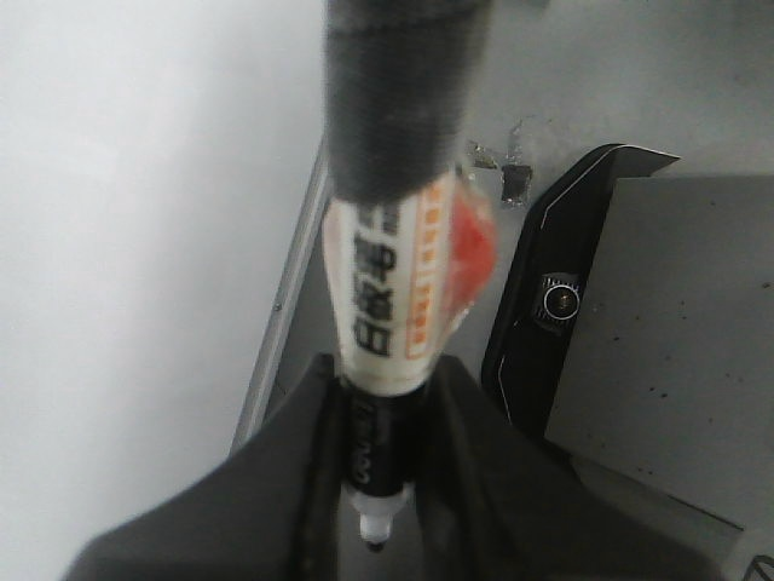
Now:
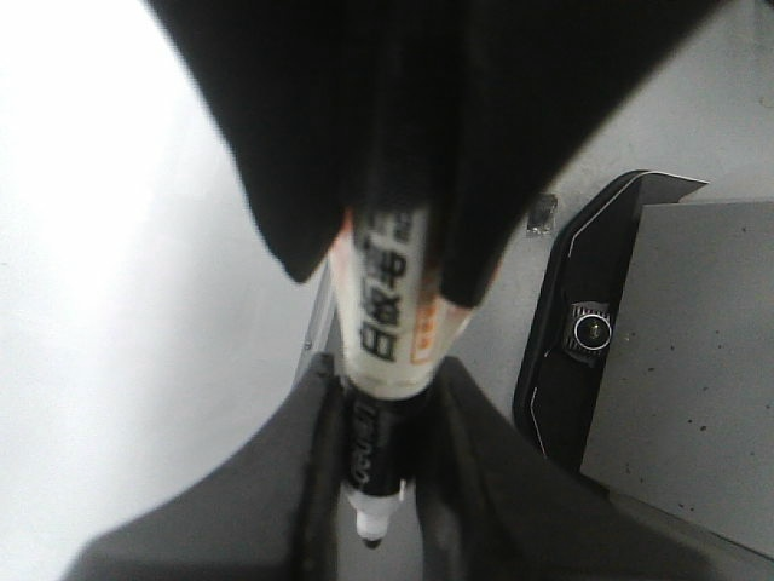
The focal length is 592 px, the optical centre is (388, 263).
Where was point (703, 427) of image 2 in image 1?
[664, 395]
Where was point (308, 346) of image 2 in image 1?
[278, 308]
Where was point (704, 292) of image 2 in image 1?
[671, 264]
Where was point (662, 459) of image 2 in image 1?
[623, 425]
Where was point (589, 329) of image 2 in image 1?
[558, 300]
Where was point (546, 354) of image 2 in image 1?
[515, 323]
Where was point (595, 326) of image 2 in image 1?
[564, 296]
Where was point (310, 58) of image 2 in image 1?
moved
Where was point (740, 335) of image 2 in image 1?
[704, 307]
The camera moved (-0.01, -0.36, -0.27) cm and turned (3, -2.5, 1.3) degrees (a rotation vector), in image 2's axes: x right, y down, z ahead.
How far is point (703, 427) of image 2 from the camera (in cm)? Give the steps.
In image 1: (664, 395)
Lens distortion: small
Corrected for the turn = (664, 395) rotated by (-3, 2.5, -1.3) degrees = (703, 424)
Shift in y = 424 - 427 = -3 px, too small to triangulate
Depth ≈ 58.8 cm
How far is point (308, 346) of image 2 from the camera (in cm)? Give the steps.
In image 1: (278, 308)
Lens distortion: small
Corrected for the turn = (278, 308) rotated by (-3, 2.5, -1.3) degrees = (305, 341)
Shift in y = 341 - 346 = -5 px, too small to triangulate
Depth ≈ 38.8 cm
